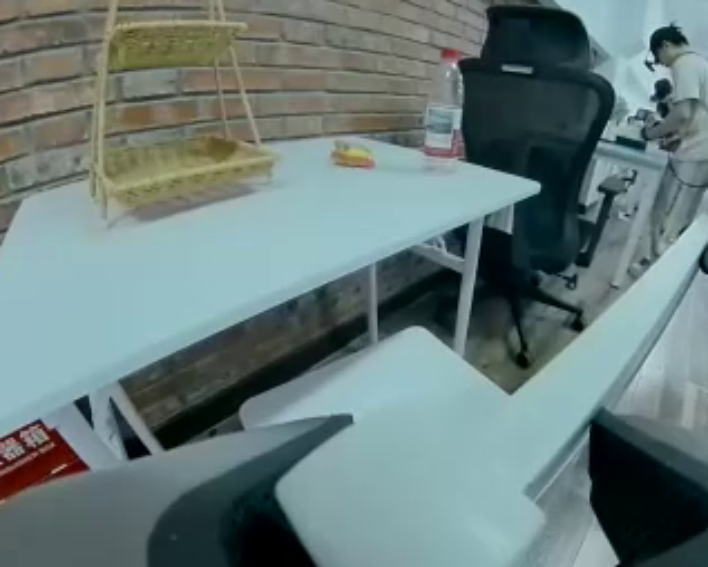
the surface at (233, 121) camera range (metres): 0.76
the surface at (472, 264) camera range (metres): 0.74
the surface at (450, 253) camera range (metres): 0.79
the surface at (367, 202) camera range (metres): 0.46
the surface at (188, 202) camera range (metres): 0.47
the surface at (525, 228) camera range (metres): 0.96
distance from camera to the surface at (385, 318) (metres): 1.43
